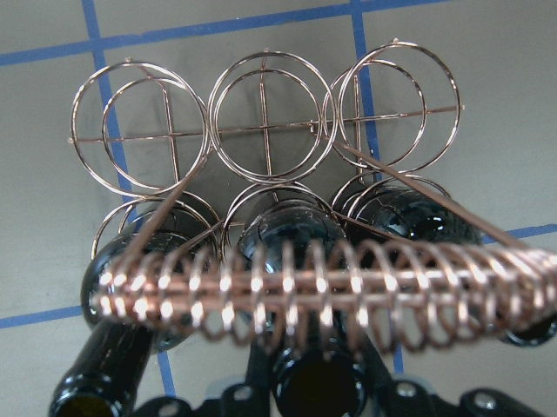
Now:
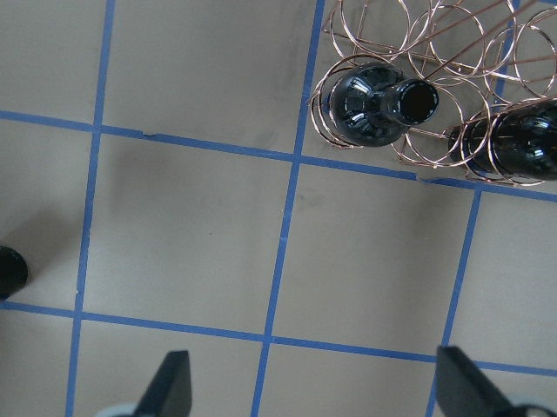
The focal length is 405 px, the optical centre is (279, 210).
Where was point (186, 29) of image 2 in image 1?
out of view
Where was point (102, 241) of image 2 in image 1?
out of view
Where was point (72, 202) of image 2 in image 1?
out of view
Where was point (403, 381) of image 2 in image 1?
out of view
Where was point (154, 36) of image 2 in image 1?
out of view
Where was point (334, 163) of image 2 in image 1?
hidden
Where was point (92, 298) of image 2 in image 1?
out of view
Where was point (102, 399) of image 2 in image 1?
out of view
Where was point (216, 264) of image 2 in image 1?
out of view
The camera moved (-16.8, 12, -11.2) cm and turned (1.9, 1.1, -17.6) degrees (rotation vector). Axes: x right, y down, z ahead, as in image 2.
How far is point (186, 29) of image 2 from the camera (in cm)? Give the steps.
Same point in image 1: out of view, so can't triangulate
Depth by eye ≈ 47.0 cm
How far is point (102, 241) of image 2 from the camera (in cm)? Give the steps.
Same point in image 1: out of view, so can't triangulate
Depth by eye ≈ 50.2 cm
